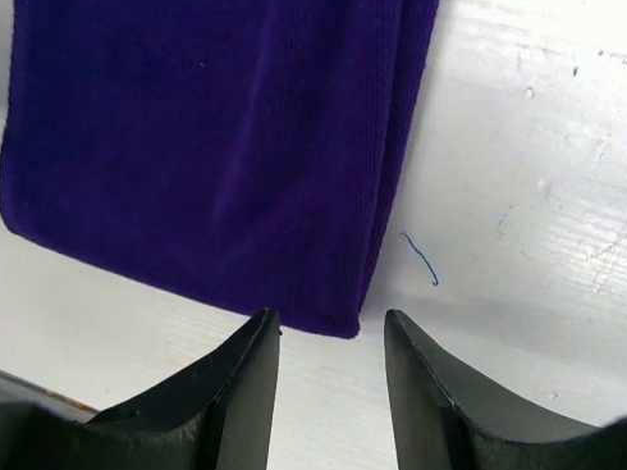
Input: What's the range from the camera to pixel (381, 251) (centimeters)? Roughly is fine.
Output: 19 cm
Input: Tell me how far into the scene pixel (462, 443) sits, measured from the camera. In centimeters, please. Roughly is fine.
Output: 6 cm
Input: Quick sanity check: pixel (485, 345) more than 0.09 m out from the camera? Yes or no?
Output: Yes
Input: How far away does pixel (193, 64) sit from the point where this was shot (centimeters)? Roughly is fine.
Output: 18 cm
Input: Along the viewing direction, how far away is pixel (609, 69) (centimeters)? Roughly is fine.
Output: 15 cm
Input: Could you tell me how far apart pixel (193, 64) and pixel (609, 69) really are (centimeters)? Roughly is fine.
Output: 13 cm
